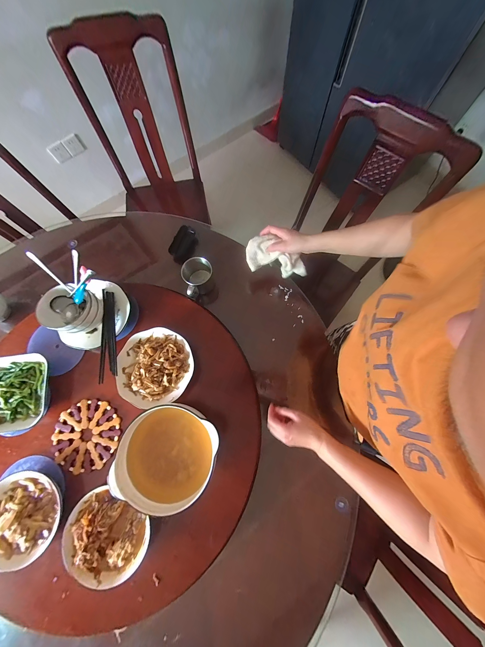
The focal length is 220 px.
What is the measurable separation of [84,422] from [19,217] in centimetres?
97.0

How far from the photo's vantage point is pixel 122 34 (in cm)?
75.2

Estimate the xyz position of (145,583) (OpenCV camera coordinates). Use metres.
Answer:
(-0.200, 0.535, 0.456)

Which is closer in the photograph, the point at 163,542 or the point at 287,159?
the point at 163,542

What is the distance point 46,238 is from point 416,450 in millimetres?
1464

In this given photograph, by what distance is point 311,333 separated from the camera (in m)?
0.936

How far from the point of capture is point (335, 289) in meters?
1.374

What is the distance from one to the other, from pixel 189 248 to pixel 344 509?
982 millimetres

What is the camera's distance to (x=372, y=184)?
2.544ft

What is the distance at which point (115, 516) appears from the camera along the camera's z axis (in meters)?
0.465

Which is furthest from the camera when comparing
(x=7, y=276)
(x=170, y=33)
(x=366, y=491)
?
(x=170, y=33)

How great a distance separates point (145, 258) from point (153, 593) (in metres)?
2.039

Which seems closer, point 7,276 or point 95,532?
point 95,532

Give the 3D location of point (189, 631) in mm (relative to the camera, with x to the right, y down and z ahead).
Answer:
(-118, 683, 491)

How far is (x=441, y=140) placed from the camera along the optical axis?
70.5cm

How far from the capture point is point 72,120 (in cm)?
120.1

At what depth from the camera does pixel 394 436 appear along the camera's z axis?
287 millimetres

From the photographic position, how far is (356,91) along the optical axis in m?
0.679

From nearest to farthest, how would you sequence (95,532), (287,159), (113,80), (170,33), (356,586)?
(95,532)
(356,586)
(113,80)
(170,33)
(287,159)

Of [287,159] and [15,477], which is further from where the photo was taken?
[287,159]

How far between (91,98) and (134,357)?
1.102 metres

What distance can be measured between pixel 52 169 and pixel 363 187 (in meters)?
1.773

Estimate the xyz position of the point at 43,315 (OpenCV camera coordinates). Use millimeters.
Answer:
(-468, -19, 521)
